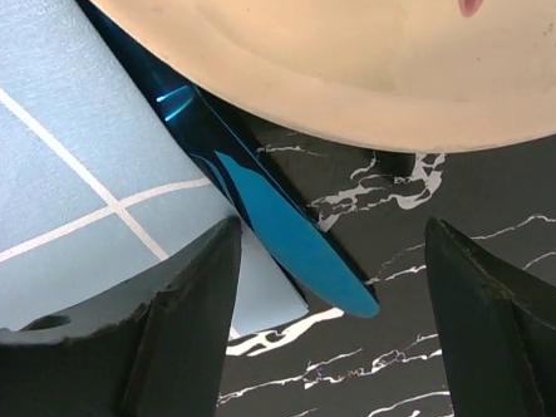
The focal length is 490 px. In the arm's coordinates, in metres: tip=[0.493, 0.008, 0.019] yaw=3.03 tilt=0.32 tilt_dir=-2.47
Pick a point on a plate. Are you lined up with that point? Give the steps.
Plate: at (416, 4)
Going straight down, the gripper lands at: (325, 211)
Gap right in the image ≈ 0.021 m
Gap up in the image ≈ 0.067 m
Image right, in the arm's axes = (cos(yaw), sin(yaw)) = (cos(3.03), sin(3.03)) = (-0.994, 0.111)
Image up, in the arm's axes = (-sin(yaw), cos(yaw)) = (-0.111, -0.994)
Move = gap right · image right + gap up · image up = 0.021 · (-0.994, 0.111) + 0.067 · (-0.111, -0.994) = (-0.028, -0.064) m
New position = tip + move = (0.493, 0.008) + (-0.028, -0.064) = (0.465, -0.056) m
Length of the move = √((-0.028)² + (-0.064)²) = 0.070 m
Lined up (within 0.02 m)? 0.070 ≥ 0.02, so no
